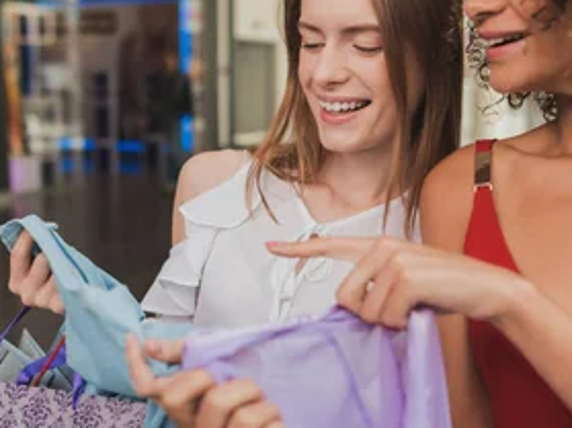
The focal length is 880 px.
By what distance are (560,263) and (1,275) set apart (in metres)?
5.27

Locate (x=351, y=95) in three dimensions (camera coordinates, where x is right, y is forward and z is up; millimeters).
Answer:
(99, 1335, 179)

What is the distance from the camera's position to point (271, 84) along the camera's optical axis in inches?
611

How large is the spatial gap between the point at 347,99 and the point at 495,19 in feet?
1.25

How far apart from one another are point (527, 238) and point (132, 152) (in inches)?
493

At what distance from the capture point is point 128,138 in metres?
13.3

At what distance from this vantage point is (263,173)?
59.7 inches

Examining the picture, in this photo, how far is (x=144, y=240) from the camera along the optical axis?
6.81m

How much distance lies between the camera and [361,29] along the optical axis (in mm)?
1333

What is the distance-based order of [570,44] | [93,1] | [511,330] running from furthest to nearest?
[93,1], [570,44], [511,330]

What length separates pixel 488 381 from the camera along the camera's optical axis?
1.03 meters

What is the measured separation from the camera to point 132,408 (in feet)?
3.31

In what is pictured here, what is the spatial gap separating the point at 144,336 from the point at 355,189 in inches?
22.9

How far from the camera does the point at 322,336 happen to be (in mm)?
823

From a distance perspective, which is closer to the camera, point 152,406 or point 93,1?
point 152,406

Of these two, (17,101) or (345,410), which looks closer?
(345,410)

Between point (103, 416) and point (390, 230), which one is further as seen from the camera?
point (390, 230)

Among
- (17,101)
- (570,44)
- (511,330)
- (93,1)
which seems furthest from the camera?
(93,1)

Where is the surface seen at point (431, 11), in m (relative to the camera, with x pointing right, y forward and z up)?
(0.22, 1.37, 0.31)

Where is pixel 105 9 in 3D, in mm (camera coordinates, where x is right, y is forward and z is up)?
(-2878, 14036, 3265)

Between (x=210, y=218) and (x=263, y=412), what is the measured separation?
0.74 meters

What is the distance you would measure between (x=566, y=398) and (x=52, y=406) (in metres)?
0.59

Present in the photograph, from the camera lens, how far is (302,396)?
805mm
